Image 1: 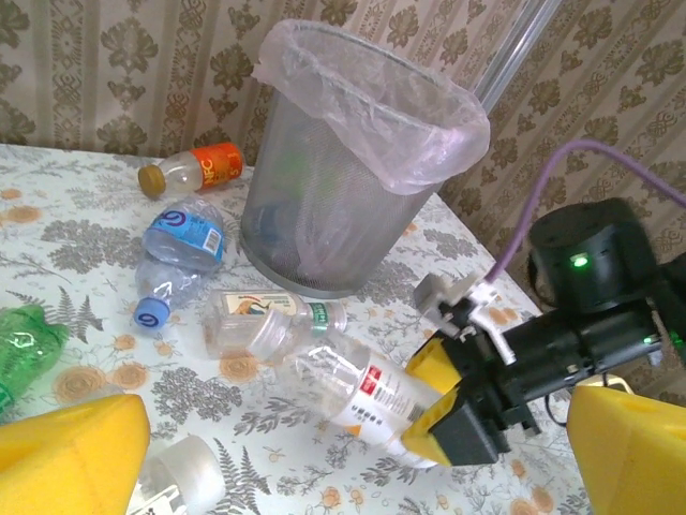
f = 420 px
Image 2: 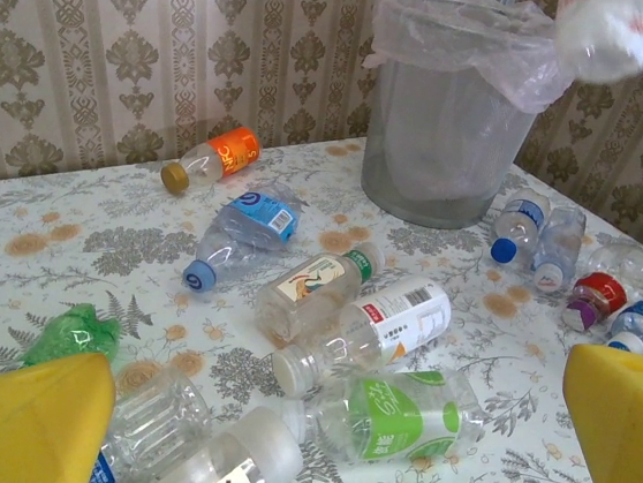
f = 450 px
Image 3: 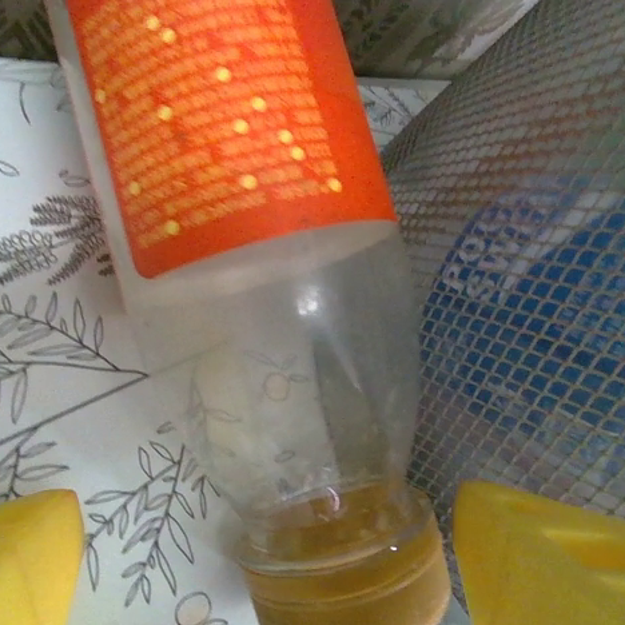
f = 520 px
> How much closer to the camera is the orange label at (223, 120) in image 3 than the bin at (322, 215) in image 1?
40 cm
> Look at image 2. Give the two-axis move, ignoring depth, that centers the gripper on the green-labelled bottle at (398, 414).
Right 5 cm; down 22 cm
